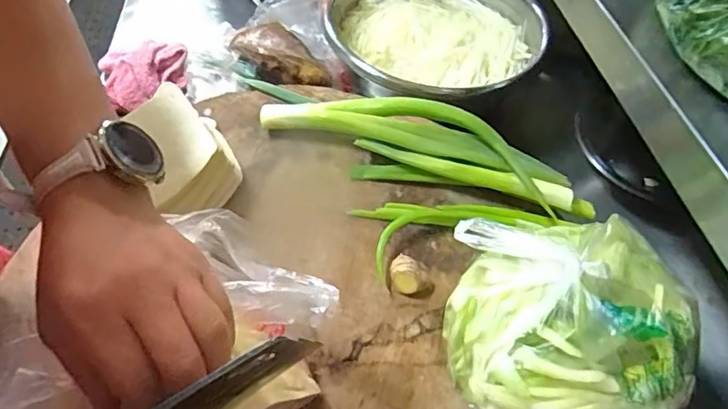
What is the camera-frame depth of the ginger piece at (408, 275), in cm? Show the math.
Edges: (407, 255), (407, 297)
Real size parallel to the image plane ≈ 3.0 cm
Size in pixels = 297 − 255 = 42 px
Focal length ≈ 520 px
Depth = focal length × real size ÷ size in pixels = 520 × 3.0 ÷ 42 = 37.1 cm
